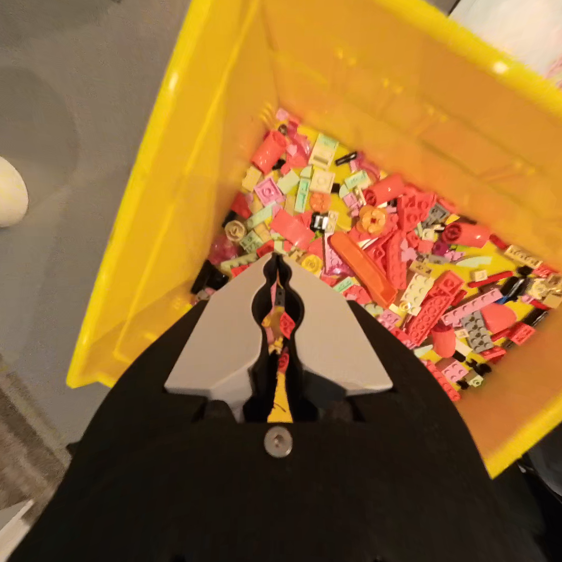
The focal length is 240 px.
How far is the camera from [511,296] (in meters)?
0.184

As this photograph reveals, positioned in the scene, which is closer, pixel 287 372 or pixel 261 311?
pixel 261 311

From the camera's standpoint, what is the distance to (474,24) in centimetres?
14.7

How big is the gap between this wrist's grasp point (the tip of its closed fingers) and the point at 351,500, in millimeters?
123

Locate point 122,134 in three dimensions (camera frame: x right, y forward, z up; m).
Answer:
(-0.127, 0.188, 0.117)

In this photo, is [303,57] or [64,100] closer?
[303,57]

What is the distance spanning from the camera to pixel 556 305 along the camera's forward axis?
0.177 metres

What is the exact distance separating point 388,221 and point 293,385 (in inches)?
6.13

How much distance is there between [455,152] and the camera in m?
0.120

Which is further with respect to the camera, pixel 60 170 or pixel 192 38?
pixel 60 170

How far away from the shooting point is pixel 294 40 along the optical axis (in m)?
0.110

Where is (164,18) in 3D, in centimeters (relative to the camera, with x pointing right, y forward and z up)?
(-8.2, 16.6, 18.5)

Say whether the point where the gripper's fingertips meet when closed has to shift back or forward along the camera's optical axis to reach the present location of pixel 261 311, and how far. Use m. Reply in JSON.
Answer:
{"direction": "back", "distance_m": 0.053}

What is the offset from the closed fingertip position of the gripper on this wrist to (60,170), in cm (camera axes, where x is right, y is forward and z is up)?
(-18.7, 4.8, 7.8)

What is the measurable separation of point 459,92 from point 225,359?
0.130 meters

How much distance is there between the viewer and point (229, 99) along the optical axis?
0.117 metres

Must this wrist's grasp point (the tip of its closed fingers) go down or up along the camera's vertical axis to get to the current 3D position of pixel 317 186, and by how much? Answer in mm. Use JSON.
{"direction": "up", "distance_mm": 56}

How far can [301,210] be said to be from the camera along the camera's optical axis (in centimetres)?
18.5

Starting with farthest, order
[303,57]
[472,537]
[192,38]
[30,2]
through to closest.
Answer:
[30,2] → [303,57] → [192,38] → [472,537]

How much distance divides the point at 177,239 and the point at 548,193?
0.195m

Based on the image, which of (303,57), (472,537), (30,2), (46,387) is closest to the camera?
(472,537)

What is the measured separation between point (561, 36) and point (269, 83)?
0.177 m

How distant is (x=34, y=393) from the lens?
10.43 inches

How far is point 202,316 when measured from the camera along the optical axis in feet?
0.289

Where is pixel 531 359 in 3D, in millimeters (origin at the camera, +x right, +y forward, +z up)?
(193, 181, -60)

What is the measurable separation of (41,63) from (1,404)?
187.9 cm

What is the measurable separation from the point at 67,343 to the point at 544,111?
1.220 feet
